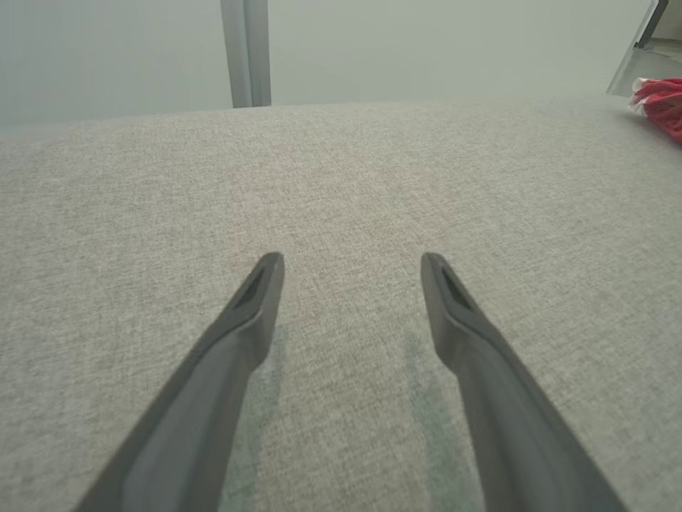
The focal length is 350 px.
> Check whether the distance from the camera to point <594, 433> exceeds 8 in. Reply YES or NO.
NO
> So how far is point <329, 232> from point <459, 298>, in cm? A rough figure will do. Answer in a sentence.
The distance from point <329, 232> to point <459, 298> is 8 cm.
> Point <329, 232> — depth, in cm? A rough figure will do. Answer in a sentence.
In camera coordinates, point <329, 232> has a depth of 16 cm.
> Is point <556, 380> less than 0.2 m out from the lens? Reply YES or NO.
YES
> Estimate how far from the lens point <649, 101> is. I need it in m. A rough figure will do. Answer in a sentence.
In camera coordinates, point <649, 101> has a depth of 0.32 m.
